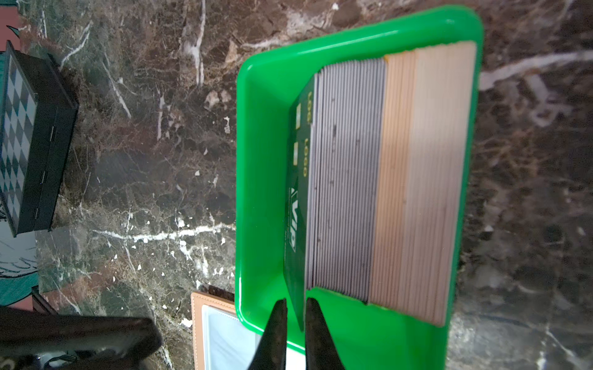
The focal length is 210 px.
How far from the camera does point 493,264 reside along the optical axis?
3.74 inches

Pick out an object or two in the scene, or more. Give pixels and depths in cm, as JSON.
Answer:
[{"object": "green tray", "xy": [266, 160], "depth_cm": 11.8}]

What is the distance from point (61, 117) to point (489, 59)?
17.09 inches

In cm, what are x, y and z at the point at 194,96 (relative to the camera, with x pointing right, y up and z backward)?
(-8.5, 7.6, -17.7)

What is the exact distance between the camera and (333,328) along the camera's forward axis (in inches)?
4.11

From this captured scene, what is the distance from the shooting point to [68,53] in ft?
0.925

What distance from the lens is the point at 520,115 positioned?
0.088 m

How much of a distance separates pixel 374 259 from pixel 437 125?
47mm

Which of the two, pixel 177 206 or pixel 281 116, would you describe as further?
pixel 177 206

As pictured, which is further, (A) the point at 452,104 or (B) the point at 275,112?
(B) the point at 275,112

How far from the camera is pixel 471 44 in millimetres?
60

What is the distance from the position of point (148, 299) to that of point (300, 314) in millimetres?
227

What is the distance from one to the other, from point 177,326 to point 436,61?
27.8 centimetres

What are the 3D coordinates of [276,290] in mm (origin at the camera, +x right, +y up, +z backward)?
(-11, -58, -130)

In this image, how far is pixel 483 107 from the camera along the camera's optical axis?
93 millimetres

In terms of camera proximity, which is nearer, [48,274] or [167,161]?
[167,161]

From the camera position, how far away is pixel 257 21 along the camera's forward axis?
0.143 meters

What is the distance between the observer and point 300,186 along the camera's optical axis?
96mm
